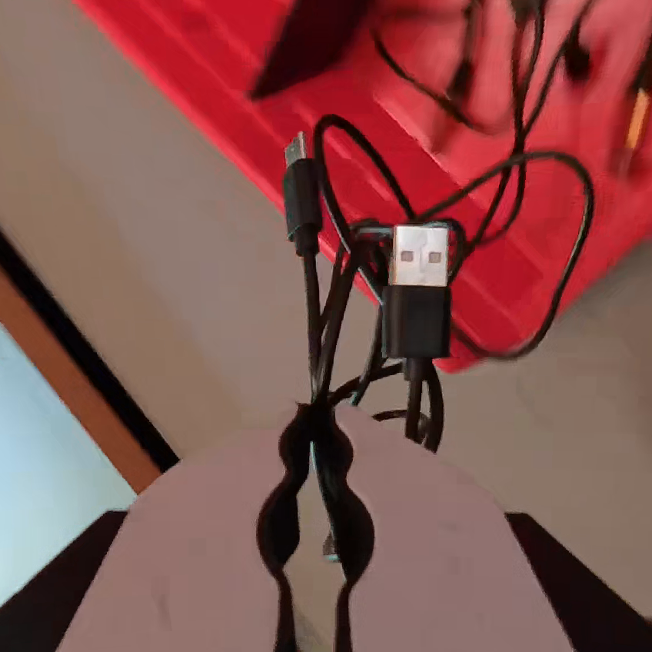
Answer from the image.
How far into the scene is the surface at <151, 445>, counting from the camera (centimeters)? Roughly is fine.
54 cm

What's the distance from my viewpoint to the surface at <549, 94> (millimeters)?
289 mm

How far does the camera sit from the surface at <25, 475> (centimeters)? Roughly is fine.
58 cm

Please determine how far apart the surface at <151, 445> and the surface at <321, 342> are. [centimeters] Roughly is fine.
43 cm

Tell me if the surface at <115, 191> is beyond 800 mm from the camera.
no

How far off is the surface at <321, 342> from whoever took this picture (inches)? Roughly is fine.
6 in

